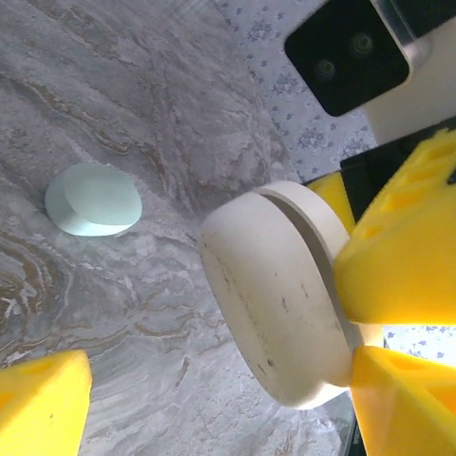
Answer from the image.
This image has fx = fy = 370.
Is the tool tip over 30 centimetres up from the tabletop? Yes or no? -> No
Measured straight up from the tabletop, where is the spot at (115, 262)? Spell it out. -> Zero centimetres
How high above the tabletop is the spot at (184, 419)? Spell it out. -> Zero centimetres
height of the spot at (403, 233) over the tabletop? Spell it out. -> Seventeen centimetres
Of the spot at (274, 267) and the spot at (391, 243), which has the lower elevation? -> The spot at (274, 267)
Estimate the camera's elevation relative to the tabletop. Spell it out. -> Eighteen centimetres
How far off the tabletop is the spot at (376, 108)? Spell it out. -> Seventeen centimetres
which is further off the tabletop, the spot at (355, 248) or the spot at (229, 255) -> The spot at (355, 248)
